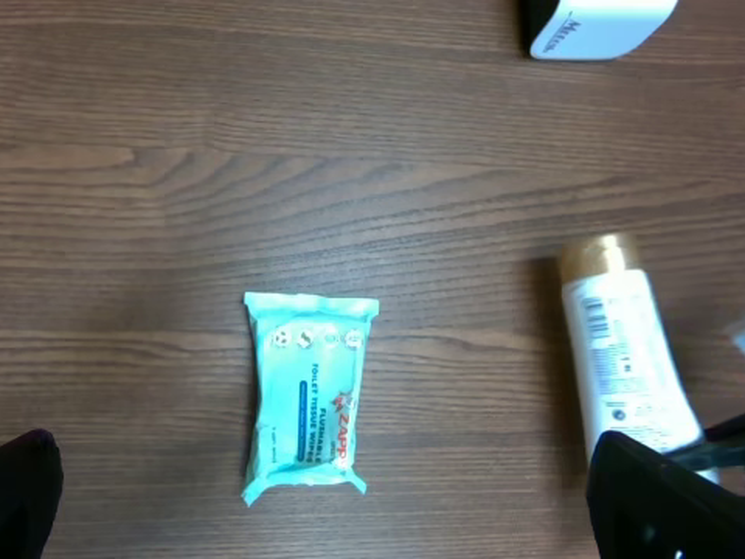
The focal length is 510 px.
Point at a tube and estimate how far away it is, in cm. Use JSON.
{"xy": [632, 398], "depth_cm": 30.6}
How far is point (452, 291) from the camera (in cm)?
36.1
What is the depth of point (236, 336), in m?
0.336
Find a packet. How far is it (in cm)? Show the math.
Position in the image: (308, 326)
Edges: (309, 485), (311, 296)
Apparent size = √((311 - 309)² + (485 - 296)²) = 189 px
Actual size ≈ 11.8 cm
Distance from the camera = focal length · actual size / apparent size = 510 · 11.8 / 189 = 31.8 cm
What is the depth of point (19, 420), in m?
0.313
